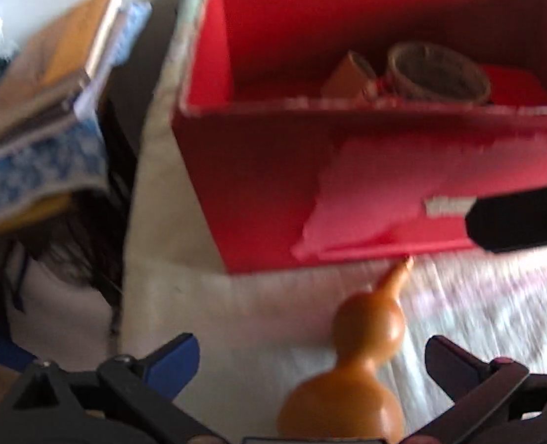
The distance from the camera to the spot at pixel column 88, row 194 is 33.0 cm.
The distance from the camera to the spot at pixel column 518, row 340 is 19.1 cm.
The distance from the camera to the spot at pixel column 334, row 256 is 22.0 cm.
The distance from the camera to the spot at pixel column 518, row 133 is 12.8 cm.
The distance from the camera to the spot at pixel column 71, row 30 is 38.8 cm.
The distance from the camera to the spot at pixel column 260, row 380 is 19.7 cm.
